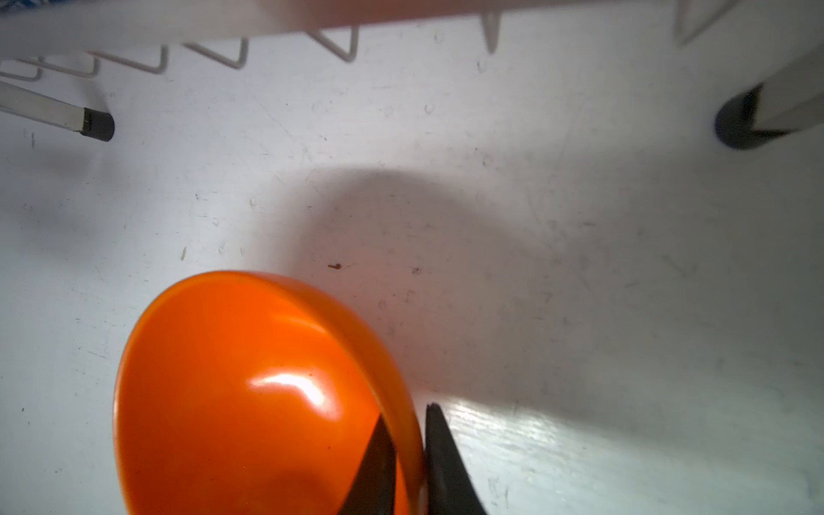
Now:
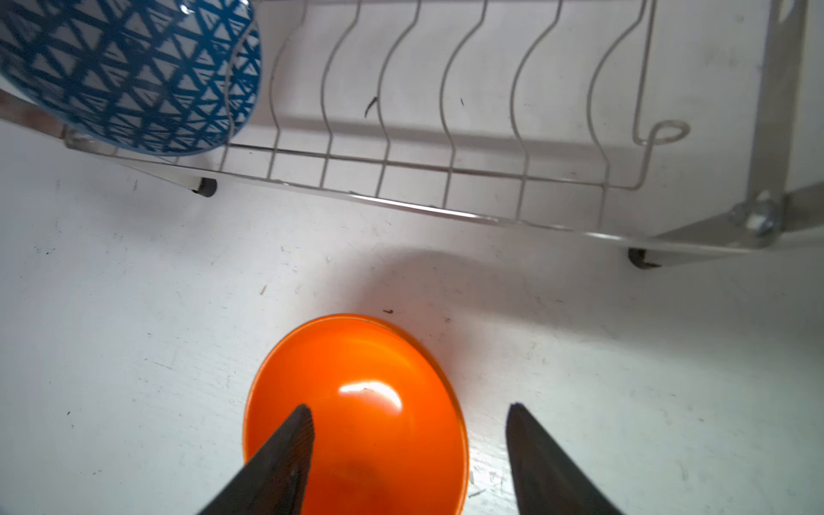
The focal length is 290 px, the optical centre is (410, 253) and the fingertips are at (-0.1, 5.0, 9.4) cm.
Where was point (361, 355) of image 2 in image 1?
[261, 332]
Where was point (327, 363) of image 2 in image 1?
[214, 347]
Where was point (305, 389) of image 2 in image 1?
[192, 388]
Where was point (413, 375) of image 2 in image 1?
[338, 355]
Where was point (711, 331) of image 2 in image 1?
out of view
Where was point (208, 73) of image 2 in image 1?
out of view
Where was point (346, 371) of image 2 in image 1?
[246, 356]
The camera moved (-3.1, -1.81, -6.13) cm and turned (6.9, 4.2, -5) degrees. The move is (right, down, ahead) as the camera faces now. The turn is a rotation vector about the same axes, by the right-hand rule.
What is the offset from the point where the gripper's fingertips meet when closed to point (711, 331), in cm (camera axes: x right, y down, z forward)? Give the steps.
Match in image 1: out of view, so can't triangulate
Estimated depth ≈ 15.2 cm
Right of the camera ≈ 15.8 cm
Down from the camera ≈ 3.8 cm
From the fingertips = (right, down, depth) - fingertips = (15.8, 3.8, 15.2) - (-0.1, 5.0, 9.4) = (15.9, -1.2, 5.8) cm
Between the fingers? no
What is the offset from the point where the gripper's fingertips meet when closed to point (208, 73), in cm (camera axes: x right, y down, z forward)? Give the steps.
Match in image 1: out of view, so can't triangulate
Estimated depth ≈ 17.8 cm
Right of the camera ≈ -12.5 cm
Down from the camera ≈ -10.4 cm
From the fingertips = (right, down, depth) - fingertips = (-12.5, -10.4, 17.8) - (-0.1, 5.0, 9.4) = (-12.4, -15.4, 8.4) cm
Between the fingers? no
